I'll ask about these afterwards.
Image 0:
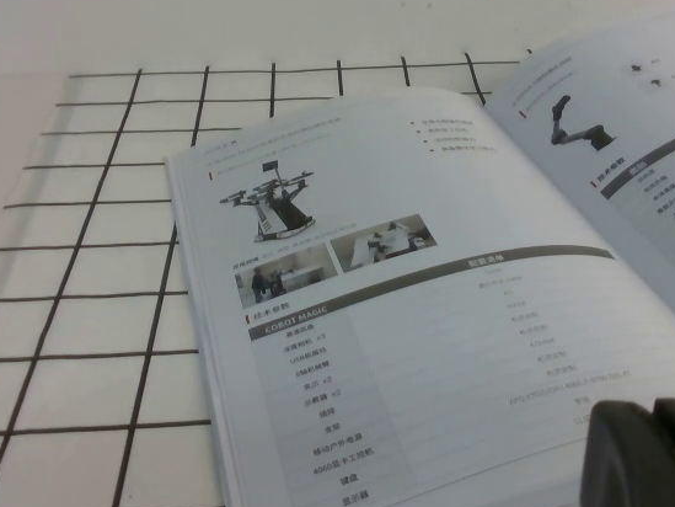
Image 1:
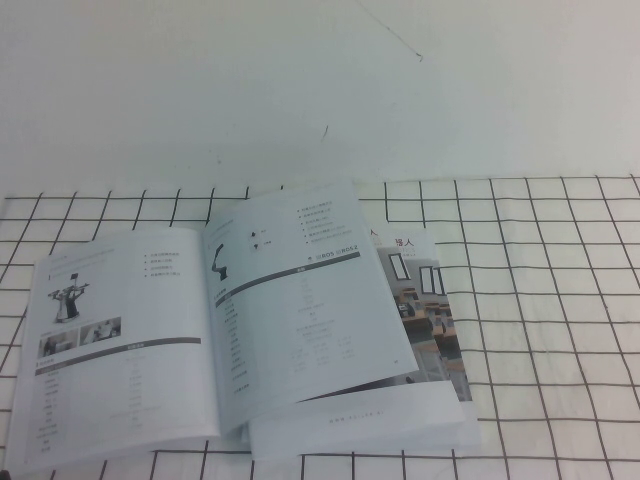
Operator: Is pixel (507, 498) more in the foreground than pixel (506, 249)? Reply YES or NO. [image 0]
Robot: YES
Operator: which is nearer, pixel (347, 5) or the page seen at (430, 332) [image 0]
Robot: The page seen at (430, 332)
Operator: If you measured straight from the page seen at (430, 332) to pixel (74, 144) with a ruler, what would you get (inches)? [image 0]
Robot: 11.2 inches
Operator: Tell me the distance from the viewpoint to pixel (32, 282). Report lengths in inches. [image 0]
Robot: 15.2 inches
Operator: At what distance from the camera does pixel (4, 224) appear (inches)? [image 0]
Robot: 16.7 inches
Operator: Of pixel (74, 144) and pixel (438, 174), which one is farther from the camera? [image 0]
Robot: Pixel (74, 144)
